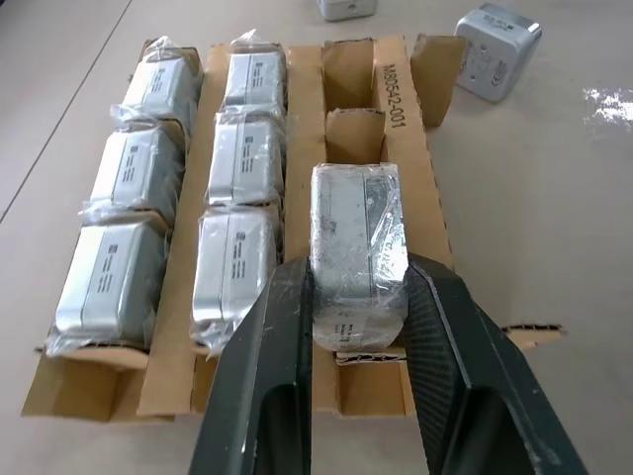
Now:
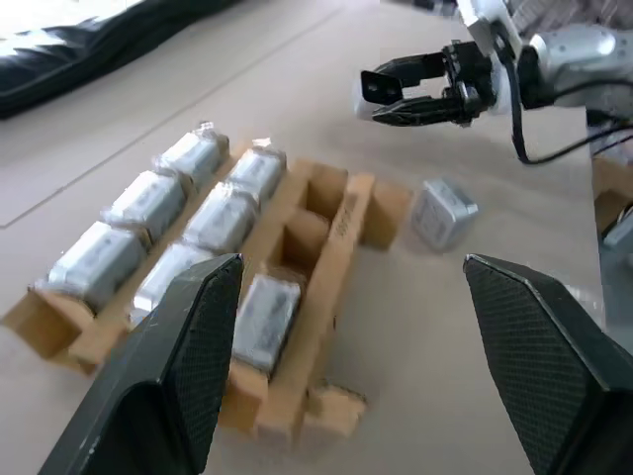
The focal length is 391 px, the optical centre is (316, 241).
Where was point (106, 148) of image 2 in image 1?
[37, 127]
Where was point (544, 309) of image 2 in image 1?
on the gripper
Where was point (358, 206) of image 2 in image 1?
[402, 78]
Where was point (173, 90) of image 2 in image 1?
[81, 22]
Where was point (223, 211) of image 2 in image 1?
[245, 148]
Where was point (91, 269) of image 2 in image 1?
[111, 295]
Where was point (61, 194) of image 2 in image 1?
[11, 207]
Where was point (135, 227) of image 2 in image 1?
[139, 214]
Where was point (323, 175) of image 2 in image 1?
[340, 55]
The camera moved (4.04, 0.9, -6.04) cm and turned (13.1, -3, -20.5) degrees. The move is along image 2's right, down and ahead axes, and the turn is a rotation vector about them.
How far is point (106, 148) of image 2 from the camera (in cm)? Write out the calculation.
In image 1: (37, 127)
Lens distortion: small
Corrected for the turn = (37, 127) rotated by (-13.1, 3, 20.5) degrees = (119, 142)
Disparity in x = 119 - 106 = 13 px
Pixels from centre = 119 - 316 = -197 px
Depth = (focal length × move right - pixels from centre × move ahead) / disparity = (391 × 4.04 - (-197) × (-6.04)) / 13 = (1579.64 - 1189.88) / 13 = 389.76 / 13 = 30.0 cm
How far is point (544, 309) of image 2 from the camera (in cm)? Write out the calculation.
In image 1: it moves with the camera, so can't triangulate
Depth by eye ≈ 6.8 cm
